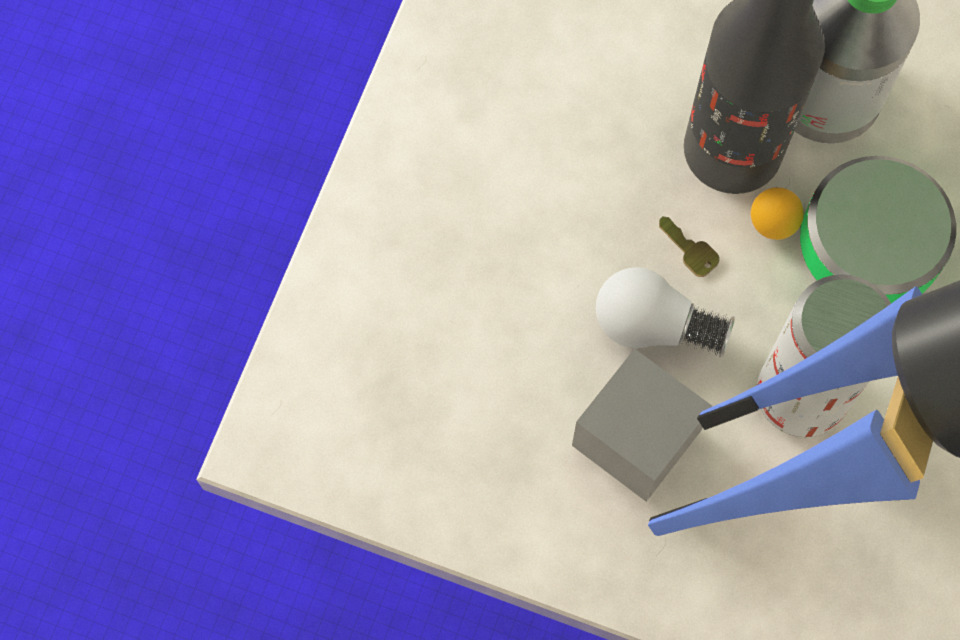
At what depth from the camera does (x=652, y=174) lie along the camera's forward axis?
1.062 m

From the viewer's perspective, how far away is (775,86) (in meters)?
0.923

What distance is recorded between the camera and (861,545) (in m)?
0.992

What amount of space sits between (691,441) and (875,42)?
241 millimetres

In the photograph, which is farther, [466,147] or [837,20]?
[466,147]

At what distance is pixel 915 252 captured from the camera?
1.009 metres

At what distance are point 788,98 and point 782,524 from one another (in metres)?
0.239

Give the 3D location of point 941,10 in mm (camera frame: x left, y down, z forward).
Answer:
(-284, -191, 1096)

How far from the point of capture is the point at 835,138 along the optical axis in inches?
41.78

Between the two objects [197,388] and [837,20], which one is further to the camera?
[197,388]

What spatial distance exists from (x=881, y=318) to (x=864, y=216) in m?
0.295

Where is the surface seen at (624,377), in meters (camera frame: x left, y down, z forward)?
(-0.079, 0.031, 0.968)

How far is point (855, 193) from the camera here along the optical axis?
1.020 m

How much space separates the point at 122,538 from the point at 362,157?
2.982ft

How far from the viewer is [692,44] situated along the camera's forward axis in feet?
3.573

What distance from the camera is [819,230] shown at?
1013 millimetres

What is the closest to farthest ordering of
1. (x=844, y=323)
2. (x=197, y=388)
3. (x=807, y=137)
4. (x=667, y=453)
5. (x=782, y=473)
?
1. (x=782, y=473)
2. (x=844, y=323)
3. (x=667, y=453)
4. (x=807, y=137)
5. (x=197, y=388)
